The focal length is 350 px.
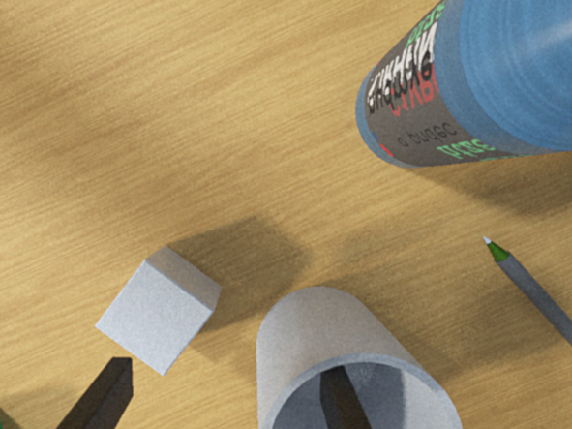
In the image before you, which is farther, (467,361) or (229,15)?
(467,361)

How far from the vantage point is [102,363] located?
7.23 inches

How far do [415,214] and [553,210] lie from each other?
73mm

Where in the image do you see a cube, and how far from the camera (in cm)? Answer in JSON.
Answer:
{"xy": [161, 309], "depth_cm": 14.7}

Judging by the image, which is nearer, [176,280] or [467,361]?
[176,280]

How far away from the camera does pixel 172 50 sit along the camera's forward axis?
0.573ft

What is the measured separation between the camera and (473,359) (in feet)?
0.67

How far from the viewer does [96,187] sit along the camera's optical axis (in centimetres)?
17.6

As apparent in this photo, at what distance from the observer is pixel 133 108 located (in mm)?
175

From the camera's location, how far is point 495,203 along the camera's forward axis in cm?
19.8

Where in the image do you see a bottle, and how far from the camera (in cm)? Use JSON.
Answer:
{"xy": [517, 73], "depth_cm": 8.9}

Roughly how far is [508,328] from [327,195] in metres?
0.12

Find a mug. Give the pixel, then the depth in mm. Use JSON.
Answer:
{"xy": [331, 341], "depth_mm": 127}

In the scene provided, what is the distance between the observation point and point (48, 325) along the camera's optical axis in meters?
0.18

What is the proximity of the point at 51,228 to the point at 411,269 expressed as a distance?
0.19 m

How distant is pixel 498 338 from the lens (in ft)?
0.67

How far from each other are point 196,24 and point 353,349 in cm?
16.6

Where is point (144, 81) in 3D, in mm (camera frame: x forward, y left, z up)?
(174, 73, 68)

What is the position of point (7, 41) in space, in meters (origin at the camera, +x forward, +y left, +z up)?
(0.166, 0.142, 0.088)
